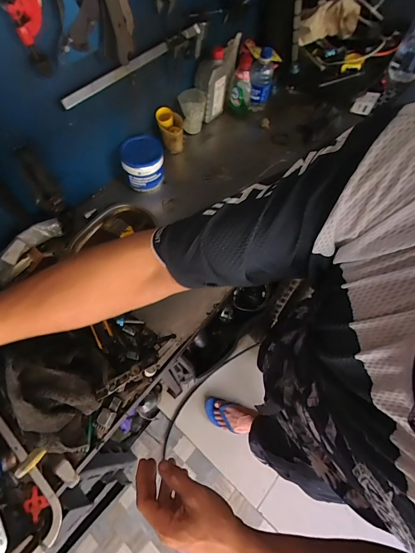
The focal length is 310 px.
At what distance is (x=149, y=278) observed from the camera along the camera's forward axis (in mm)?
326

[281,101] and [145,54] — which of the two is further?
[281,101]

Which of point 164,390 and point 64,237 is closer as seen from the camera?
point 64,237

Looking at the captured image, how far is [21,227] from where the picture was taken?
62.4cm

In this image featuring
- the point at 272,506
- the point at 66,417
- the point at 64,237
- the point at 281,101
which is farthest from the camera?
the point at 272,506

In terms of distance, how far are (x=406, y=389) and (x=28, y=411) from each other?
463 millimetres

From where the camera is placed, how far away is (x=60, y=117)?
21.34 inches

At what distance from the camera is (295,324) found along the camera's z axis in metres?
0.60

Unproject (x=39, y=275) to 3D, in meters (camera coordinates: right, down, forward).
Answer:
(-0.186, -0.002, 0.326)

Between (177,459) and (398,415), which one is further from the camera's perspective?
(177,459)

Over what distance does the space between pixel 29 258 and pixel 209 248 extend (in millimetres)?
512

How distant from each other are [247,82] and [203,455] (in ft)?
4.35

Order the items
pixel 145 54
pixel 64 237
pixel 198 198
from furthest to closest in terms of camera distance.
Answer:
pixel 198 198
pixel 64 237
pixel 145 54

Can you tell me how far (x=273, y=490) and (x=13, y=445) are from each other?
1074 millimetres

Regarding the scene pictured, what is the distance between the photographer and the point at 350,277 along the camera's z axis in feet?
0.85

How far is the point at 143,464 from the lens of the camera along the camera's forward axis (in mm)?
438

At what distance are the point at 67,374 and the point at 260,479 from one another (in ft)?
3.46

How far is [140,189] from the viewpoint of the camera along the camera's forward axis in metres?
0.76

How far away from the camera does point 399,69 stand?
92.4 centimetres

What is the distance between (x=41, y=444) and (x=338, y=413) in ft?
1.38

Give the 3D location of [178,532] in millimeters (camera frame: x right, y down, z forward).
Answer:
(-35, 286, 374)

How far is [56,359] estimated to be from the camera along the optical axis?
508 mm
